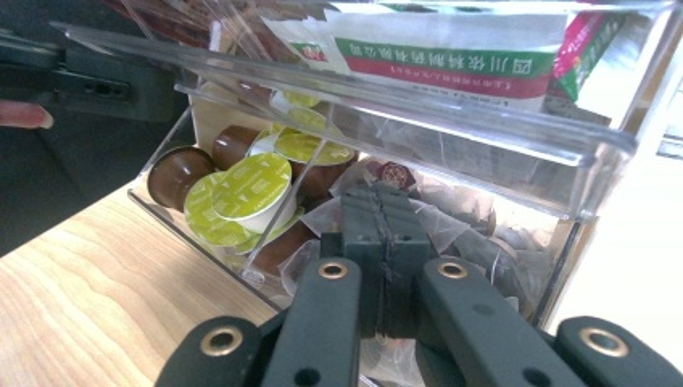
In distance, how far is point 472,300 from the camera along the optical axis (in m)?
0.060

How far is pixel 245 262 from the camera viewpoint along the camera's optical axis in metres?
0.193

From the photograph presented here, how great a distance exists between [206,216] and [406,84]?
6.40 inches

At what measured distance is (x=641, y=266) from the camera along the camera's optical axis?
24.3 centimetres

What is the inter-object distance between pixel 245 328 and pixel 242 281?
5.05 inches

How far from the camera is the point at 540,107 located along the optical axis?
89 millimetres

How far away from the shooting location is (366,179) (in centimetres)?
21.4

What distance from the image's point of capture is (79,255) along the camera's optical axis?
321 mm

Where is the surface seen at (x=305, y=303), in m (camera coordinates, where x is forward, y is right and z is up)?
(0.060, -0.006, -0.019)

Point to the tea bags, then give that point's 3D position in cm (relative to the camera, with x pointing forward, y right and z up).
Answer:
(474, 242), at (17.4, 6.6, -2.5)

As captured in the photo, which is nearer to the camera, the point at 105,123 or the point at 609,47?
the point at 609,47

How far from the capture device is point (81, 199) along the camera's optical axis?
0.993 meters

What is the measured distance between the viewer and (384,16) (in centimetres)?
9.1

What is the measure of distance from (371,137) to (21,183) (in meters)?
1.089

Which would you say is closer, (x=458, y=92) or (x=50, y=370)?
(x=458, y=92)

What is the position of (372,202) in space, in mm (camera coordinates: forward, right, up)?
(106, 10, -3)

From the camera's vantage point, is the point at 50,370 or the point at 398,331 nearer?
the point at 398,331

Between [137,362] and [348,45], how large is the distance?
24.7 cm
